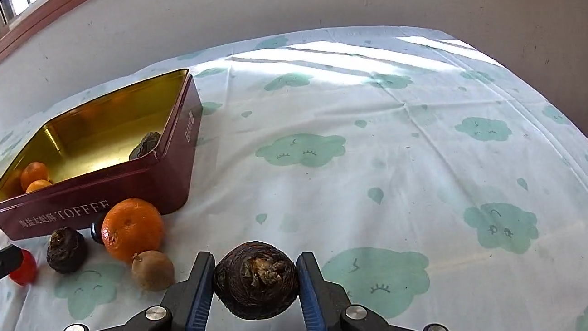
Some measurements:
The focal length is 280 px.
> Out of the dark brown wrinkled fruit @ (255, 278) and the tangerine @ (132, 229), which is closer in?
the dark brown wrinkled fruit
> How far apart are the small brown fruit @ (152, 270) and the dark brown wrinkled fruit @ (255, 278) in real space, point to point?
6.7 centimetres
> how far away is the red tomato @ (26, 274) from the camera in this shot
16.3 centimetres
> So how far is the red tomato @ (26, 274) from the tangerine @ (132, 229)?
12.3 centimetres
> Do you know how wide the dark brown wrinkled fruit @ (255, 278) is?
3.3 centimetres
